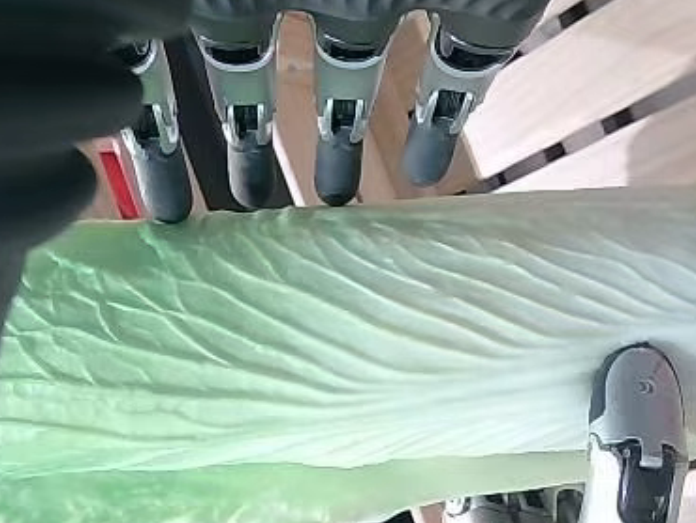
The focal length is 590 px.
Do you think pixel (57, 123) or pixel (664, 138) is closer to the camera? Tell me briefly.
Looks like pixel (57, 123).
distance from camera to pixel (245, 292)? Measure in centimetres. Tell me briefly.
Estimated at 13.9 cm.
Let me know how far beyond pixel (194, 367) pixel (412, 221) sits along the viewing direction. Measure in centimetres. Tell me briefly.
Roughly 2.1 cm.
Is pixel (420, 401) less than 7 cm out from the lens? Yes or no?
No.
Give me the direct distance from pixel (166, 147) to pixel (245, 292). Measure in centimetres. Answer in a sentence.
They're about 3.6 cm apart.
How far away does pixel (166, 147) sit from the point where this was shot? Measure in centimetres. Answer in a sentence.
It's 13.5 cm away.
